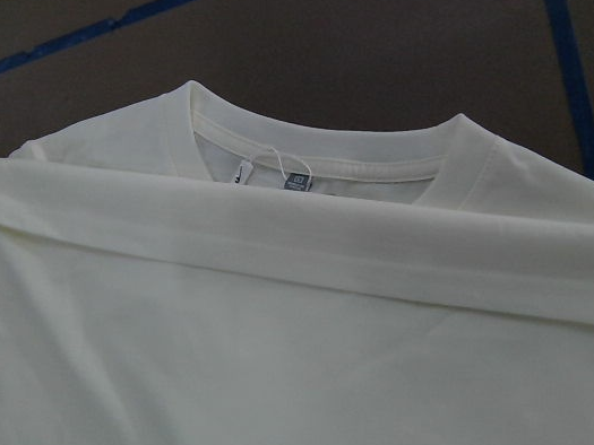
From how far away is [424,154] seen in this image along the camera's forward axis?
29.2 centimetres

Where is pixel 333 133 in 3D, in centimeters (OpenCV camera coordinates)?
(2.1, -5.2, 30.9)

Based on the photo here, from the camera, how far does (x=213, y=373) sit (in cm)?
31.7

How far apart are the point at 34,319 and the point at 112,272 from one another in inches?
2.79

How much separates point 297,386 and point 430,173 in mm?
144

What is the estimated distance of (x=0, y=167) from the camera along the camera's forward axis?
372 millimetres

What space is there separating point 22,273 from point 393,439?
0.271 metres

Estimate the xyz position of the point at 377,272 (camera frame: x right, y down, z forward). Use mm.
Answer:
(45, 28, 291)

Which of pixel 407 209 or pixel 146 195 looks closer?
pixel 407 209

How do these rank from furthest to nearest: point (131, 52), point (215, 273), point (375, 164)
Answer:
point (131, 52), point (215, 273), point (375, 164)

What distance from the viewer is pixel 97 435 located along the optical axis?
33.7cm

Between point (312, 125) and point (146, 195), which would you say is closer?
point (312, 125)

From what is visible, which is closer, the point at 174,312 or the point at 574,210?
the point at 574,210

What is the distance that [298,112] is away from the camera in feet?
1.042

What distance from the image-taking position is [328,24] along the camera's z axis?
1.036 feet

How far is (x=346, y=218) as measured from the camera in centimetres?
29.7

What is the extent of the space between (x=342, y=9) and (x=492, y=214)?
14.9 cm

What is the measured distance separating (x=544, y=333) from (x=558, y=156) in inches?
3.63

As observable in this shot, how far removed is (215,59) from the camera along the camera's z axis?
337mm

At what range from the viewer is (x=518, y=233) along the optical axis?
0.267 meters

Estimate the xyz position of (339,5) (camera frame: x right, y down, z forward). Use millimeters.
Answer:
(26, -130, 314)

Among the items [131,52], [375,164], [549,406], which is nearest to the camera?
[549,406]

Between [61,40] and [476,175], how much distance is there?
29.6 cm
